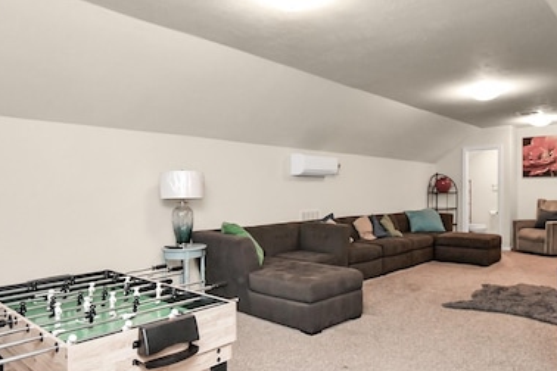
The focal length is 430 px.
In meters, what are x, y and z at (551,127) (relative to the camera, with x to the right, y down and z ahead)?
(4.94, -1.05, 7.68)

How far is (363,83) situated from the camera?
4.91m

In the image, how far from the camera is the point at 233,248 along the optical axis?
407 centimetres

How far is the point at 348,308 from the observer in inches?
149

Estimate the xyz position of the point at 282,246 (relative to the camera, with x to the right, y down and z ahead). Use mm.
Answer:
(49, 747, 5223)

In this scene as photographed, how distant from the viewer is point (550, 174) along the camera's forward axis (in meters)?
7.72

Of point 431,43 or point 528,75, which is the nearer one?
point 431,43

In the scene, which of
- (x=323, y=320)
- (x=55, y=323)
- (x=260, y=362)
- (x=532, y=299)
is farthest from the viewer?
(x=532, y=299)

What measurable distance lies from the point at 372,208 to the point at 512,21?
14.2 ft

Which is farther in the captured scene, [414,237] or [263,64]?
[414,237]

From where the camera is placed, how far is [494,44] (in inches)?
140

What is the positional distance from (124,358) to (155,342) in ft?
0.36

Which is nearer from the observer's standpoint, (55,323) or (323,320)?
(55,323)

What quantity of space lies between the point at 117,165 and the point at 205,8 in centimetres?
183

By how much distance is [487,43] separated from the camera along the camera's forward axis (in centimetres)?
353

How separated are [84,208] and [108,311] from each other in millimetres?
2292

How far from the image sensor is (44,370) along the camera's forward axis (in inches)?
55.3

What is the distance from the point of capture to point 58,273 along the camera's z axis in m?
3.64

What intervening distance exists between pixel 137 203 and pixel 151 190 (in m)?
0.19

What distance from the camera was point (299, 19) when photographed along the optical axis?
3.10 meters

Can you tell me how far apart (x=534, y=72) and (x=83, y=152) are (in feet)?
14.6

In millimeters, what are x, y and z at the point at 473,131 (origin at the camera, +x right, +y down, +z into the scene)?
(3690, -1011, 8065)

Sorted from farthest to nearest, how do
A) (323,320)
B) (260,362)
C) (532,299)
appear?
(532,299) > (323,320) > (260,362)
